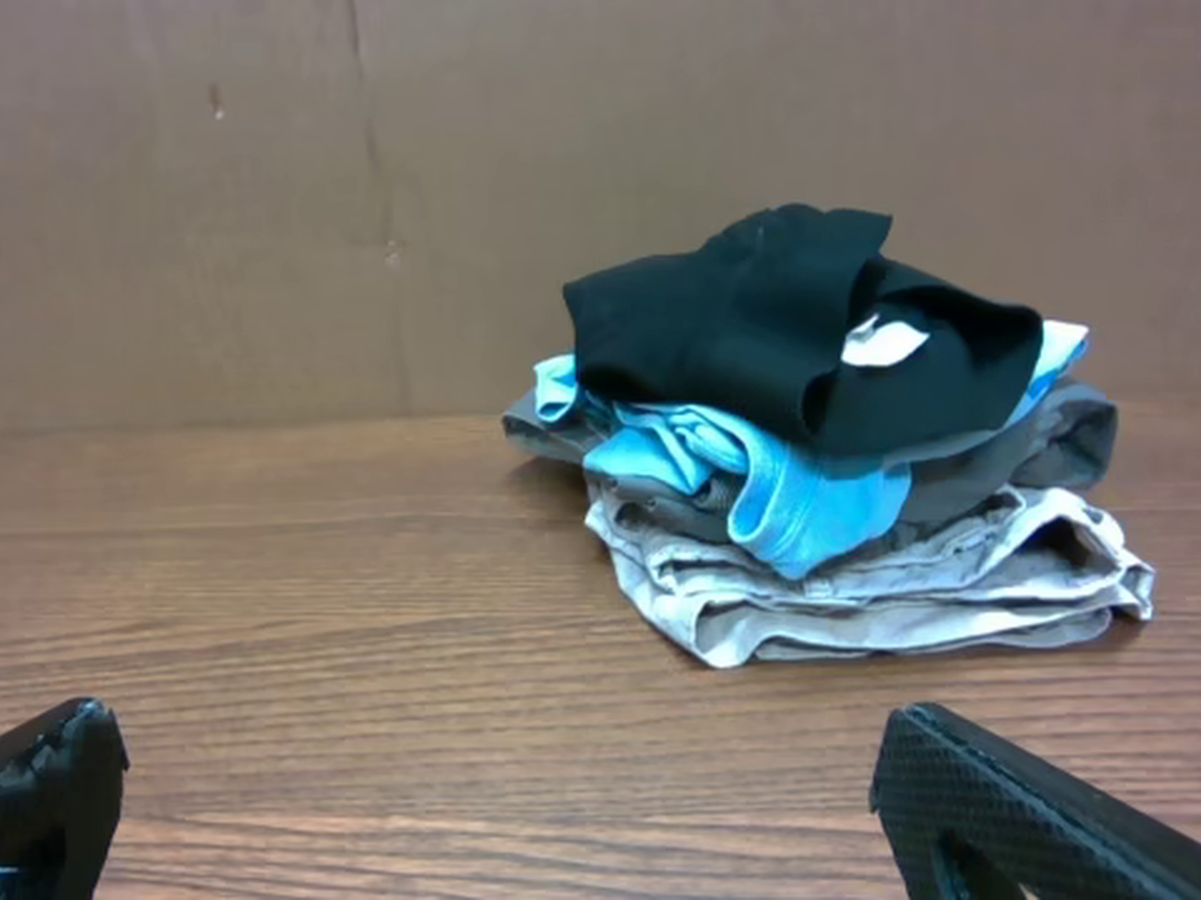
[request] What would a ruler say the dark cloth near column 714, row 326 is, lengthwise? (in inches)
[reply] 8.2 inches
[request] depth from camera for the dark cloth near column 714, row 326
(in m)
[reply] 0.378 metres
